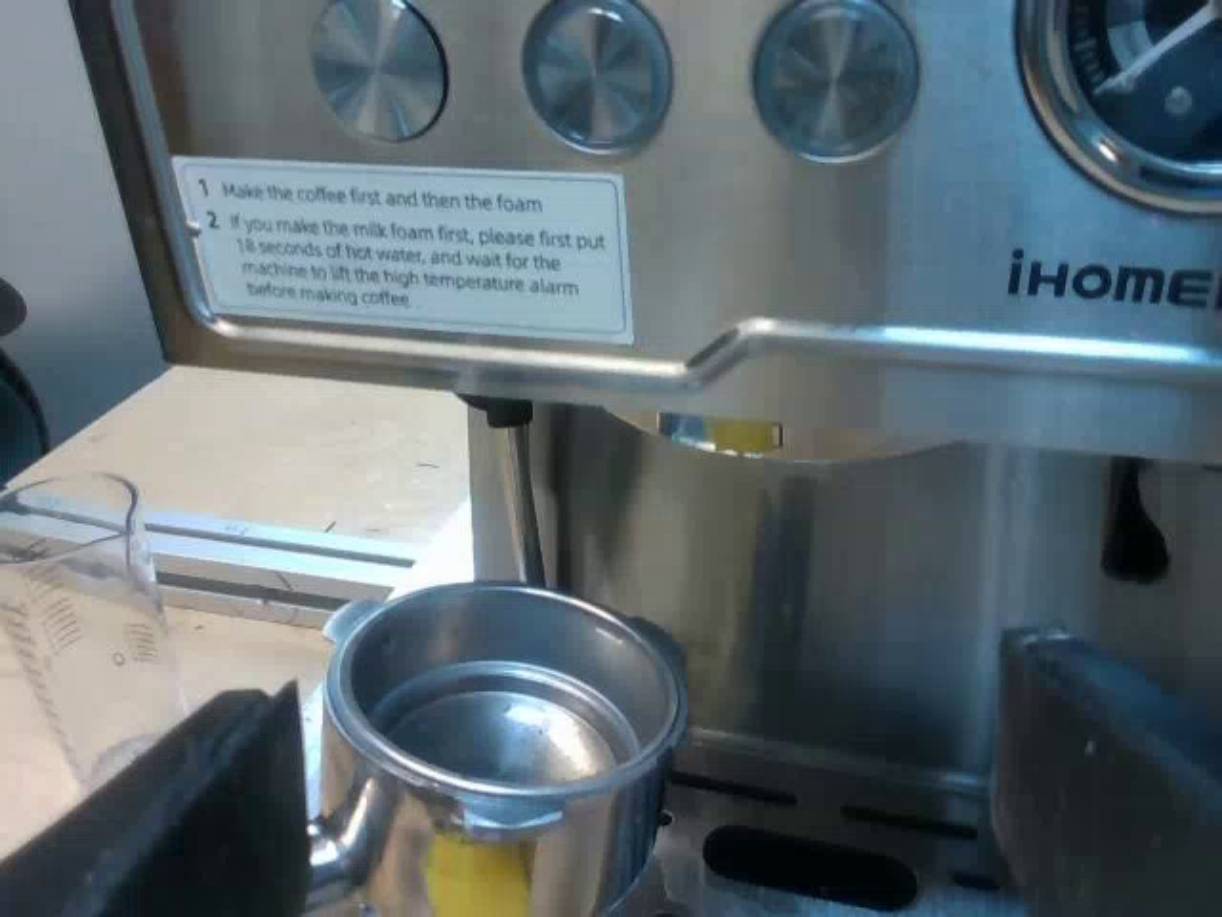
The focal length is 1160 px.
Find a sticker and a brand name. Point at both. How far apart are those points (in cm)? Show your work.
Sticker: pixel (401, 245), depth ≈ 17.1 cm
Brand name: pixel (1117, 283), depth ≈ 14.6 cm
Offset across the image ≈ 9.4 cm
Depth offset = 17.1 − 14.6 = 2.5 cm
Straight-line distance = √(offset across the image² + depth offset²) = √(9.4² + 2.5²) = 9.7 cm
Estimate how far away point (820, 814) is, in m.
0.326
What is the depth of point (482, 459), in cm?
32.9
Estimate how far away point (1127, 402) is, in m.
0.153
